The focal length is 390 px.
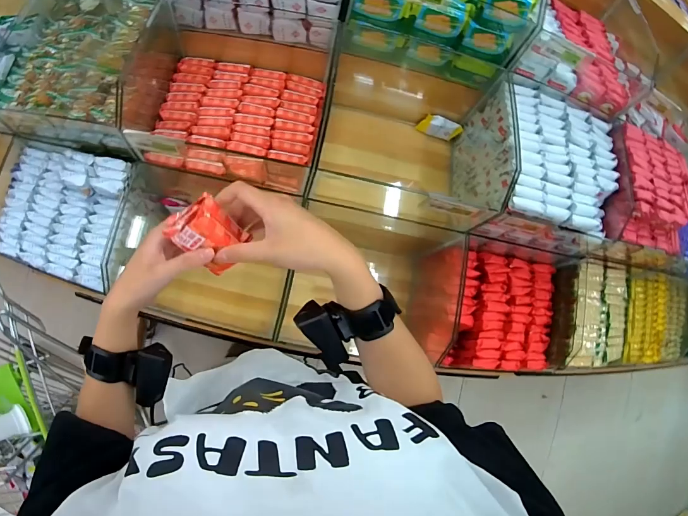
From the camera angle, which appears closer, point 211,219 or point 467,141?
point 211,219

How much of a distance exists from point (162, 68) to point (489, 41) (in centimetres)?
56.2

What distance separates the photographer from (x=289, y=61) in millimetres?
656

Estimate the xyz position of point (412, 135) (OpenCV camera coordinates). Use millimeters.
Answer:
(151, -248, 777)

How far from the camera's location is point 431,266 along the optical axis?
798 mm

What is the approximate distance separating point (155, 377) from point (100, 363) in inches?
2.32

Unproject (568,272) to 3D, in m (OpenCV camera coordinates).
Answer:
(0.493, 0.051, 0.745)

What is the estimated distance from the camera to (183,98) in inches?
23.69

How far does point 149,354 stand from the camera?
0.35 meters

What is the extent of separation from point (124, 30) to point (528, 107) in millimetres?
677

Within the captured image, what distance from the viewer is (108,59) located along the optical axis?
434mm

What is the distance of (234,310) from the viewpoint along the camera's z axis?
0.76 meters

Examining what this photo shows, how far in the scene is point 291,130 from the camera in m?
0.64

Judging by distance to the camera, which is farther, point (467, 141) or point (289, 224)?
point (467, 141)

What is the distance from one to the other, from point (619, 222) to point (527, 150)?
10.14 inches

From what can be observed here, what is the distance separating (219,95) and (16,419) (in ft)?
2.35

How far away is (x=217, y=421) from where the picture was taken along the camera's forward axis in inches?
10.34

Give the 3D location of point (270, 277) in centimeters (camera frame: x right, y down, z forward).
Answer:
(-14.8, 4.1, 78.2)

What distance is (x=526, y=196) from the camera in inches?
21.61

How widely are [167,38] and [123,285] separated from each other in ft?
1.51
